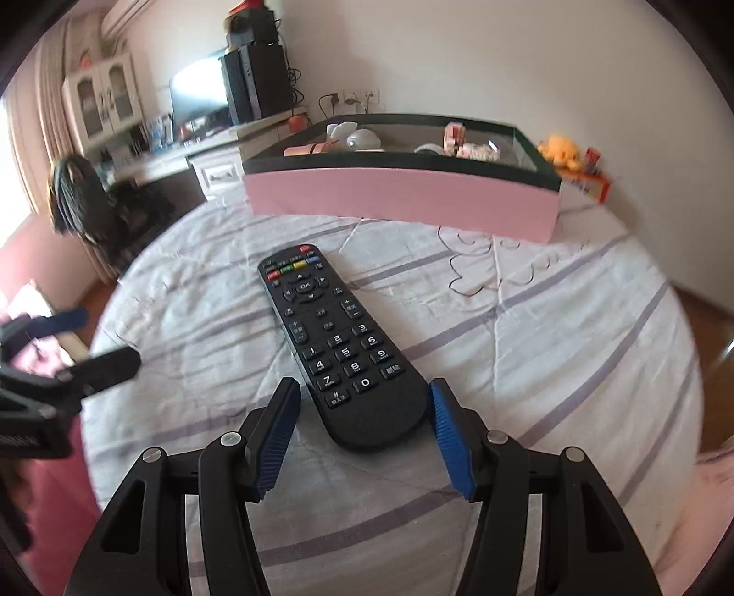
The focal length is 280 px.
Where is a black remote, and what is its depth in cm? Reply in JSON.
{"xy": [370, 396], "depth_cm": 11.2}
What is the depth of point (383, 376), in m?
0.118
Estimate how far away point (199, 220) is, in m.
0.274
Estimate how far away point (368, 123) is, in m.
0.364
